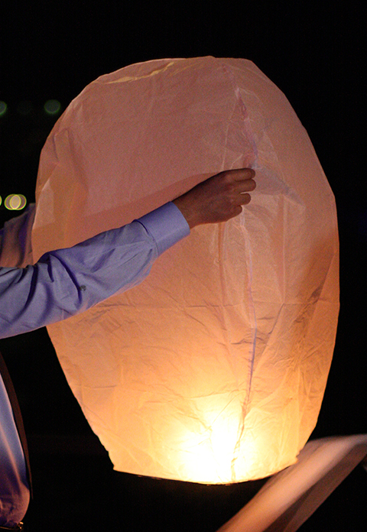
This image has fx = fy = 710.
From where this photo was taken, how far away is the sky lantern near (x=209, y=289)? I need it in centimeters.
136.3 centimeters

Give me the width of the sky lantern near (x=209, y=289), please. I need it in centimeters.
59.9 centimeters

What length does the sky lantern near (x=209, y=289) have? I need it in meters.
0.850 meters

